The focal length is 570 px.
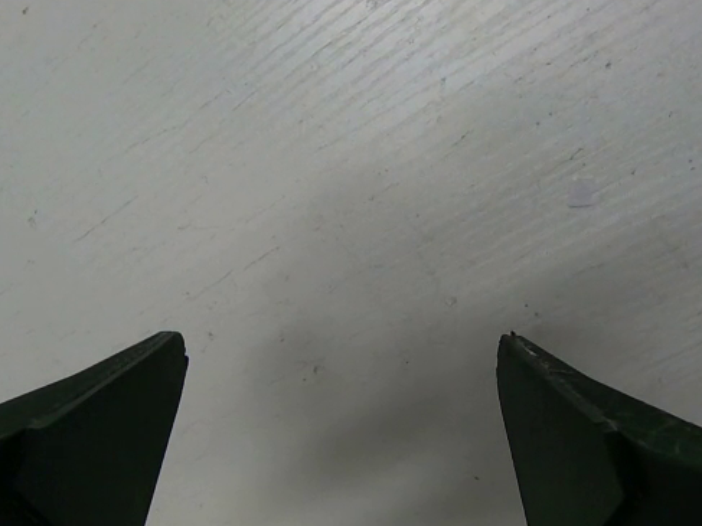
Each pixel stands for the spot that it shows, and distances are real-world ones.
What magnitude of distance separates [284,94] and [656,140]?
11.2 centimetres

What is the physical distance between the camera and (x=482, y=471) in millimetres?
196

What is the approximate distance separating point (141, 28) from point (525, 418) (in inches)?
6.61

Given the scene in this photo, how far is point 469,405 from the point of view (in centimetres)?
19.2

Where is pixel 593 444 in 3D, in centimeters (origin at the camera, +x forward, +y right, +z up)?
(8.6, 3.8, -2.8)

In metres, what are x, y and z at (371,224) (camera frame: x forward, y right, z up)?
(0.185, 0.007, 0.013)

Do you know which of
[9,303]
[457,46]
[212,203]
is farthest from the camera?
[9,303]

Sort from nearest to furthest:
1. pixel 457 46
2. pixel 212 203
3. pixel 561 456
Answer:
pixel 561 456 < pixel 457 46 < pixel 212 203

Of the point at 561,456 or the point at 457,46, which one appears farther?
the point at 457,46

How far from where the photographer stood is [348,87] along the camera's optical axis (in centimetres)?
17.7

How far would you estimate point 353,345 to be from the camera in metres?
0.20

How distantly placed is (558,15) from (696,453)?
132mm

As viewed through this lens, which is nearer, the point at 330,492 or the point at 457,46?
the point at 457,46

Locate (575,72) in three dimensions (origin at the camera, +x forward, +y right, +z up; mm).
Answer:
(163, 65, 55)

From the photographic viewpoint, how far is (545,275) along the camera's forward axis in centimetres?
17.7

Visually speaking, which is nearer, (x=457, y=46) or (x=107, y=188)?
(x=457, y=46)

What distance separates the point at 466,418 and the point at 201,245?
0.11 meters

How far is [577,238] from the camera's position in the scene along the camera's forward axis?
17.2cm

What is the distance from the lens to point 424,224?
182 mm

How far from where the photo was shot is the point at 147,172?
200mm

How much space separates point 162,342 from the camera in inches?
5.37

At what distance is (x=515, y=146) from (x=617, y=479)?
4.50 inches

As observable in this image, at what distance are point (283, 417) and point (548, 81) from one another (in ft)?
0.48
